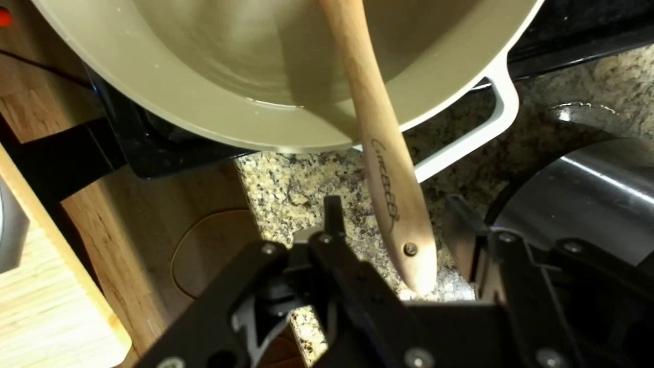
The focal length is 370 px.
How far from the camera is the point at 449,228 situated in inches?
6.34

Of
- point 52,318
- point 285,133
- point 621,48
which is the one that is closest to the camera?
point 285,133

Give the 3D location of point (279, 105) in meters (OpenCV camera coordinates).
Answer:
(-0.033, -0.053, 0.250)

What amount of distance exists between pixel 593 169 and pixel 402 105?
21.5cm

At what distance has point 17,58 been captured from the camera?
3.608 ft

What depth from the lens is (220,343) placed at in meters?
0.082

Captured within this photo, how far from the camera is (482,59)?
0.169 m

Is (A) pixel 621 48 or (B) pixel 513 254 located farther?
(A) pixel 621 48

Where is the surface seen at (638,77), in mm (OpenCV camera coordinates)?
(289, -101, 351)

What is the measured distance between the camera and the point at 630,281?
0.102 metres

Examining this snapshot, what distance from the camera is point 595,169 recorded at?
0.306 metres

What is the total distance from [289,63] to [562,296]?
213mm

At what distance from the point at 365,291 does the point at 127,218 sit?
1386mm

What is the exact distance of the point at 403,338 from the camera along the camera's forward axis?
74 millimetres

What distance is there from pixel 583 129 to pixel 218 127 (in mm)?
351

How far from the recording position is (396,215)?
153 mm

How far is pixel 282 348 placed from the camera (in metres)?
1.489

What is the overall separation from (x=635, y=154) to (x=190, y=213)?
1239 mm

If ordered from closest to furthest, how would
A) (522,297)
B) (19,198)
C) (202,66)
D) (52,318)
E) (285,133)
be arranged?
1. (522,297)
2. (285,133)
3. (202,66)
4. (19,198)
5. (52,318)

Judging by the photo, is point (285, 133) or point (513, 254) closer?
point (513, 254)

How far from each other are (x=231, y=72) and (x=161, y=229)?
1194 mm

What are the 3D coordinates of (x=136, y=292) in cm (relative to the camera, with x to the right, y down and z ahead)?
(-70.8, 39.4, 137.7)
